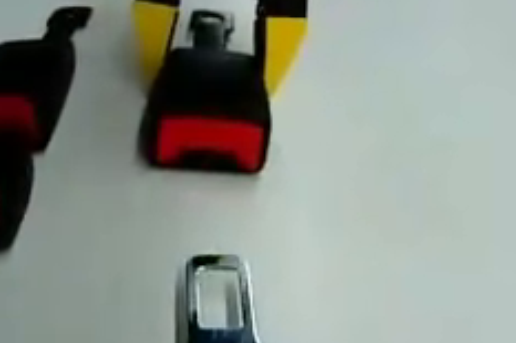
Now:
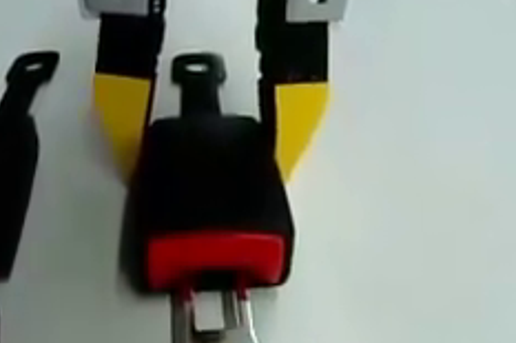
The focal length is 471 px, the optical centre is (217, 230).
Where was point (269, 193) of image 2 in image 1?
[256, 98]
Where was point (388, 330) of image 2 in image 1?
[350, 209]
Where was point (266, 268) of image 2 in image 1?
[249, 155]
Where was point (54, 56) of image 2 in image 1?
[88, 10]
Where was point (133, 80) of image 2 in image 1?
[164, 7]
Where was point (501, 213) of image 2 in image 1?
[457, 146]
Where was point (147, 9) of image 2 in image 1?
out of view
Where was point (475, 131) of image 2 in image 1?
[440, 89]
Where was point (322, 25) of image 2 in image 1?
out of view
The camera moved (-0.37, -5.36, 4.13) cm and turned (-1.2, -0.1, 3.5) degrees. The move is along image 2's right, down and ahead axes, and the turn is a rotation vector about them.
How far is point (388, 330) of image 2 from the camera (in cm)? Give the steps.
Same point in image 1: (350, 209)
Lens distortion: too large to triangulate
Depth: about 16.1 cm
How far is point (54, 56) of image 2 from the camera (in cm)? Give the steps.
Same point in image 1: (88, 10)
Lens distortion: too large to triangulate
Depth: about 25.1 cm
